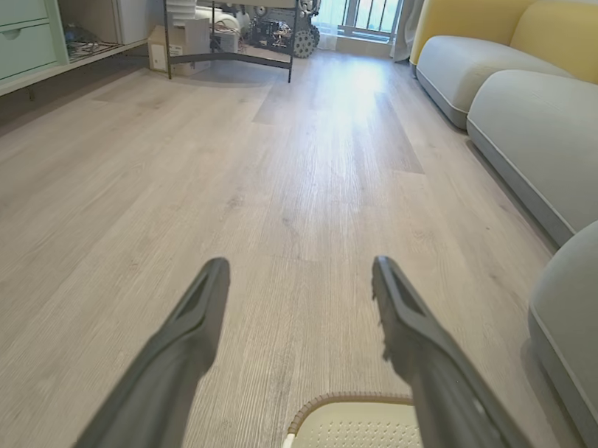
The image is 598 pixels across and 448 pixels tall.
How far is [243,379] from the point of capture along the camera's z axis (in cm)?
61.5

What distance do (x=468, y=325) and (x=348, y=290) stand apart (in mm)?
268

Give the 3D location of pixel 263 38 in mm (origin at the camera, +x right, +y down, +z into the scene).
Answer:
(-314, -1629, 3138)

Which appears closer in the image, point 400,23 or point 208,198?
point 208,198

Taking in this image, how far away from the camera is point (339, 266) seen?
877 mm

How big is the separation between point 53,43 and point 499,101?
1752 mm

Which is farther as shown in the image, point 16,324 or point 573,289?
point 16,324

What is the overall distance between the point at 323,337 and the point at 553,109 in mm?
1029

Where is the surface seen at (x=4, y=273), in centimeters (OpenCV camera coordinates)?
(-62.7, 10.4, 76.2)

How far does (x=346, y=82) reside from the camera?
2.446 m

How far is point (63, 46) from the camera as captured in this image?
140.0 cm

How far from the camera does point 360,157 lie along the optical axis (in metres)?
1.440

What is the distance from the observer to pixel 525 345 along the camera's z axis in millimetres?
724

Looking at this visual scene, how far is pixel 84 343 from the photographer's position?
2.114 ft

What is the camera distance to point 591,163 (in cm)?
87.2

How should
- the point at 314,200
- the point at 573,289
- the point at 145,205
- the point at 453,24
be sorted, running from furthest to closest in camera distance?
the point at 453,24
the point at 314,200
the point at 145,205
the point at 573,289

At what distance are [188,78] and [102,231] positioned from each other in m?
1.491

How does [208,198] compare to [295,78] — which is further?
[295,78]

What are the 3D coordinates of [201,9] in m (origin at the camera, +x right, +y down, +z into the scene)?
(-0.635, -1.395, 2.324)

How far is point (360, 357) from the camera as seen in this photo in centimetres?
67.0

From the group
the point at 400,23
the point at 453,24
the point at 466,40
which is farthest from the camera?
the point at 400,23

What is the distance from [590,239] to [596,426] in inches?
10.91

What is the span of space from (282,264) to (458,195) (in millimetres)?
742
